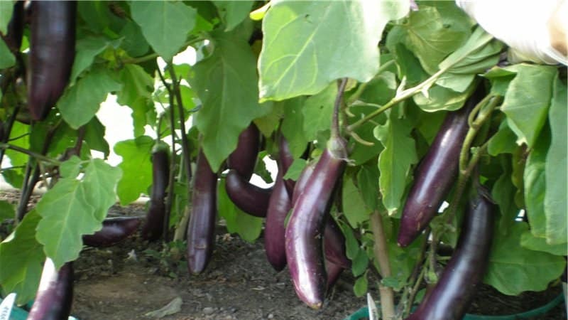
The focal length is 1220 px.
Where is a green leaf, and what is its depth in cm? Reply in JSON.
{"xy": [226, 97], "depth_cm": 168.4}
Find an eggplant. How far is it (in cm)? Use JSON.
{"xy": [314, 225], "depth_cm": 146.5}
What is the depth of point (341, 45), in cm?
131.5
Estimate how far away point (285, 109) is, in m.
1.701
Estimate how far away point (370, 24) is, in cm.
131.8
